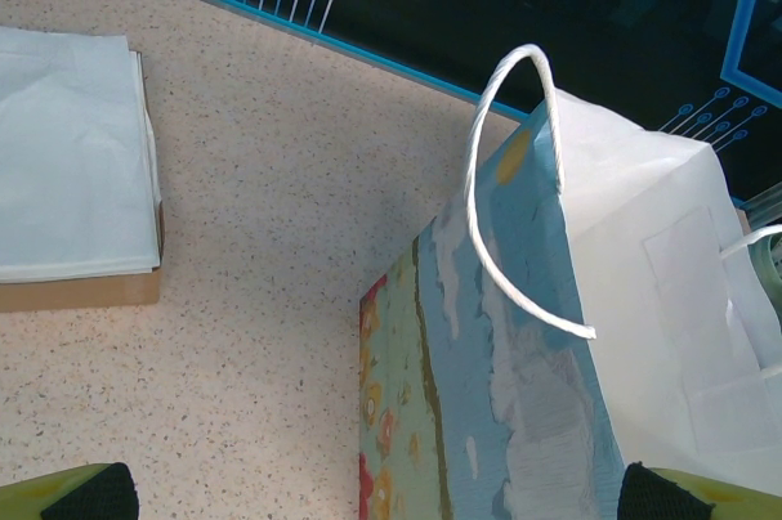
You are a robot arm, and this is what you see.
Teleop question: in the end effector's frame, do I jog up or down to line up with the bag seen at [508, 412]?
down
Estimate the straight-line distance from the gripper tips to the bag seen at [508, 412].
0.153 m
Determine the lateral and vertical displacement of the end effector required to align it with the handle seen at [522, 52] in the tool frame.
right: 0.040 m; up: 0.073 m
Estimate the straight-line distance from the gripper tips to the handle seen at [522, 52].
0.124 m
